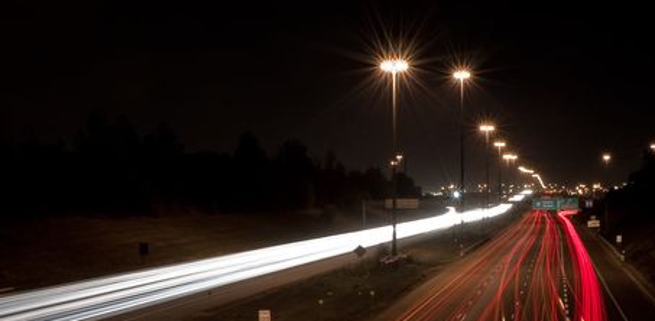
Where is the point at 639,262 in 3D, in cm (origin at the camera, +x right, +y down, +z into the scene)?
(2019, 668, 4723)

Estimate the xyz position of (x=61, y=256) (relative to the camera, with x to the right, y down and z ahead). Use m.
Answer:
(-17.99, 6.51, 45.50)

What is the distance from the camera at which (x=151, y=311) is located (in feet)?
90.7

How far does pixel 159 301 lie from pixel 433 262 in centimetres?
2494

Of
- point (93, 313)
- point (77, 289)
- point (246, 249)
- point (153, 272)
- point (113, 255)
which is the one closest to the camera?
point (93, 313)

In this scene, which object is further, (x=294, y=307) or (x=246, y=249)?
(x=246, y=249)

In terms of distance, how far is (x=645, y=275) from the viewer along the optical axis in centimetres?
4153

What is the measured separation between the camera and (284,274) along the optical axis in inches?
1652

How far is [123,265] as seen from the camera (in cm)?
4652

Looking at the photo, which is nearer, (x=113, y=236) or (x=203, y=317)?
(x=203, y=317)

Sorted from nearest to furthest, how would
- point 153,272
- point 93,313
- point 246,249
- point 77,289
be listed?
point 93,313
point 77,289
point 153,272
point 246,249

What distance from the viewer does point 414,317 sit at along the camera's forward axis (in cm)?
2693

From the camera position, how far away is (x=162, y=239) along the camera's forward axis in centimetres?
5686

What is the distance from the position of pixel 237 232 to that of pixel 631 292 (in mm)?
42173

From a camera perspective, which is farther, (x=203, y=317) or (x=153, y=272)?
(x=153, y=272)

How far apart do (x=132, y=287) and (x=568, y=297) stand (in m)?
20.6

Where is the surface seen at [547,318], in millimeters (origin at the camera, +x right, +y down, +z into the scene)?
(8086, 5886, 26510)

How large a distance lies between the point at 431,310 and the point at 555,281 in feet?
40.6

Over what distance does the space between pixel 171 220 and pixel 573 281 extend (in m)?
38.8

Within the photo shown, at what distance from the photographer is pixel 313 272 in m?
43.0

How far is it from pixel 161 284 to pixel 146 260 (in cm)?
1447

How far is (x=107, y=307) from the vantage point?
92.1 ft

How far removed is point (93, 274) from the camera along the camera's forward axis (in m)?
41.7
